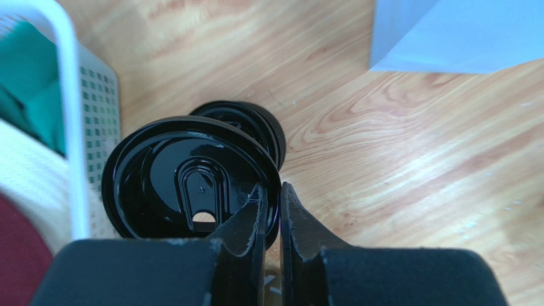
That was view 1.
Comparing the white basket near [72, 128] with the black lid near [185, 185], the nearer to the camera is the black lid.
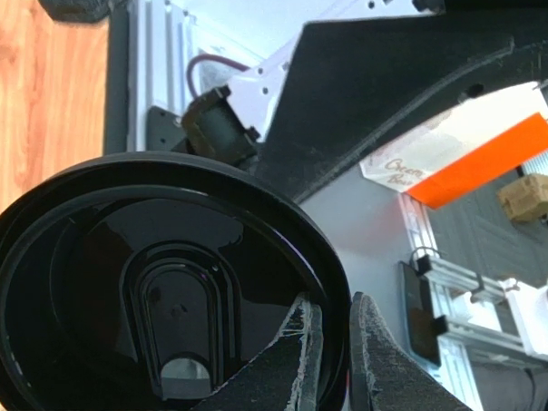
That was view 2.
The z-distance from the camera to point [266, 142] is 7.7 in.
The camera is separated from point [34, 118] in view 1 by 7.6 in.
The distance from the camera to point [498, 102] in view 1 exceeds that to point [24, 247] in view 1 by 2.7 in.
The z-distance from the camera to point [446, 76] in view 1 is 10.7 in.
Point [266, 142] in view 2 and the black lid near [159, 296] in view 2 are 2.7 in apart.
